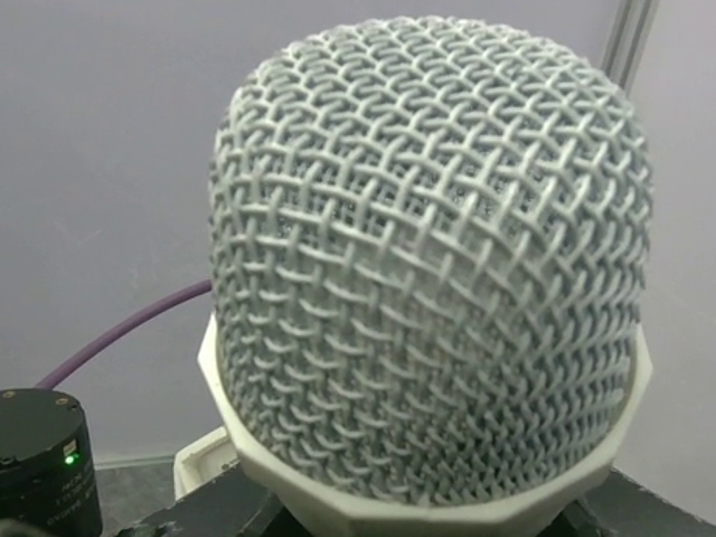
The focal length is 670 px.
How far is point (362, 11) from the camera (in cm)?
63.2
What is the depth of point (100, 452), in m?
0.695
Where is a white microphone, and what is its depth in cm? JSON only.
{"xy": [427, 362], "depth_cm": 6.3}
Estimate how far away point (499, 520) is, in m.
0.070
